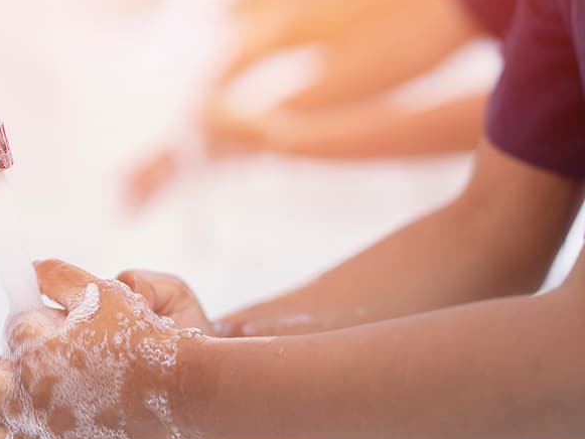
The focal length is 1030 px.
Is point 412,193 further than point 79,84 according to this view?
Yes

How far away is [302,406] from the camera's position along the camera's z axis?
1.82 feet

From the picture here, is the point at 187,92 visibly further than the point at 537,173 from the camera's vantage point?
Yes

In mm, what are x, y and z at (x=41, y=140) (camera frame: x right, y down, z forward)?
(-272, -86, 1114)

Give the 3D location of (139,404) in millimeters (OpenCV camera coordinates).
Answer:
(-85, 103, 566)

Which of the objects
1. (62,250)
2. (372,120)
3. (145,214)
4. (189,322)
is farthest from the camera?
(372,120)

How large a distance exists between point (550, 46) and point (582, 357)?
0.36 metres

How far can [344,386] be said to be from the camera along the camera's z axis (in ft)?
1.80

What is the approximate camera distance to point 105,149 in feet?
4.57

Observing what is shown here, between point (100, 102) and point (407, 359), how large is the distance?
91 cm

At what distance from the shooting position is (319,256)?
4.83ft

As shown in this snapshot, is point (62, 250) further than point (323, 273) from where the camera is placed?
Yes

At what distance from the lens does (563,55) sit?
2.62 ft

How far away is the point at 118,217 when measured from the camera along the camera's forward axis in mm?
1410

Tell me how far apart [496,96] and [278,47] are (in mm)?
1040

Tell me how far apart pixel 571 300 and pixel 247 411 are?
7.1 inches

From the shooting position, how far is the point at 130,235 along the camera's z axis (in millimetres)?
1437

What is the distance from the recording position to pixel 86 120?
51.2 inches

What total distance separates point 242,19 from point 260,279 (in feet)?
2.01

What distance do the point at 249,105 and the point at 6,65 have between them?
0.81 meters

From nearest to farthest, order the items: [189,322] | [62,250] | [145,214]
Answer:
1. [189,322]
2. [62,250]
3. [145,214]

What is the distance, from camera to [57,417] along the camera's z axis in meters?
0.57

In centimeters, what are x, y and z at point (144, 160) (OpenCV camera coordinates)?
(-22, -9, 154)
